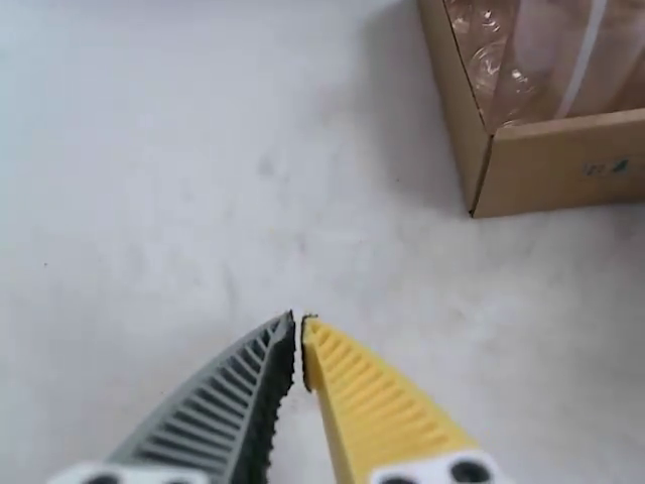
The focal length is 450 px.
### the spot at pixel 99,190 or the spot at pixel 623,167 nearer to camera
spot at pixel 623,167

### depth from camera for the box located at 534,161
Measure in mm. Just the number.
160

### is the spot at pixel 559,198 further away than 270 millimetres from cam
no

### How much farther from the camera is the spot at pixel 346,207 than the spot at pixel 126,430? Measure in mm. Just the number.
34

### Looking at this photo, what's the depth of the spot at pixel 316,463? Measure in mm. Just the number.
160

